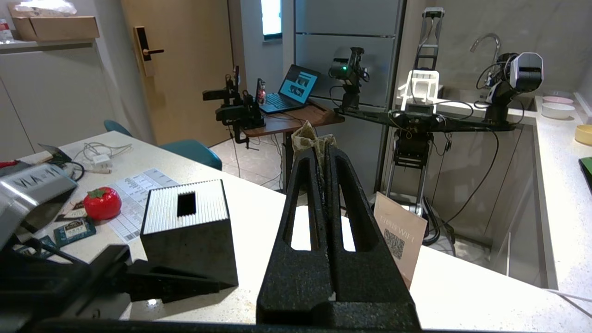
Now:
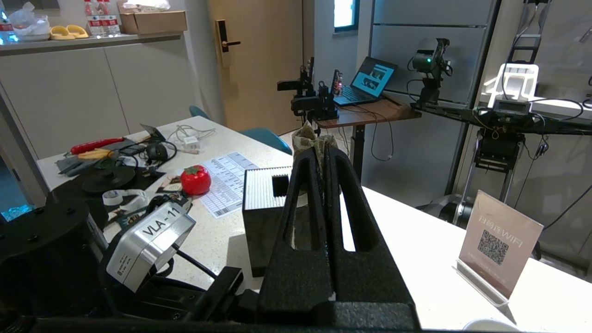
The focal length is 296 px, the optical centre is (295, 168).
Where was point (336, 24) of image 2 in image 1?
[265, 32]
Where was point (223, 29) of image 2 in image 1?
[143, 36]
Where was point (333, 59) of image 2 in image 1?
[263, 67]
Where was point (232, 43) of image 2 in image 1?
[155, 51]
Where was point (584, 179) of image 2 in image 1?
[482, 169]
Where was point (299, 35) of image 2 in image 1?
[227, 43]
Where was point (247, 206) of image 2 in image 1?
[146, 230]
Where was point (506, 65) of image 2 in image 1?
[413, 72]
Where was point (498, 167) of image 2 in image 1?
[414, 164]
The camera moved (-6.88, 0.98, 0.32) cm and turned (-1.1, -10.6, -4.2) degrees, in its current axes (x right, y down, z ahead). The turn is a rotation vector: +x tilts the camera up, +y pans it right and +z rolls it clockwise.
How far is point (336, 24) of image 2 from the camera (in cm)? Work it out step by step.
Same point in image 1: (265, 32)
Lens distortion: small
Corrected for the turn = (265, 32) rotated by (1.1, 10.6, 4.2) degrees = (330, 25)
Parallax in x = 330 - 336 = -6 px, too small to triangulate
Estimated depth ≈ 339.2 cm
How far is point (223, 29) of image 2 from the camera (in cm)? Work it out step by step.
Same point in image 1: (143, 36)
Lens distortion: small
Corrected for the turn = (143, 36) rotated by (1.1, 10.6, 4.2) degrees = (215, 30)
Parallax in x = 215 - 223 = -8 px, too small to triangulate
Estimated depth ≈ 232.2 cm
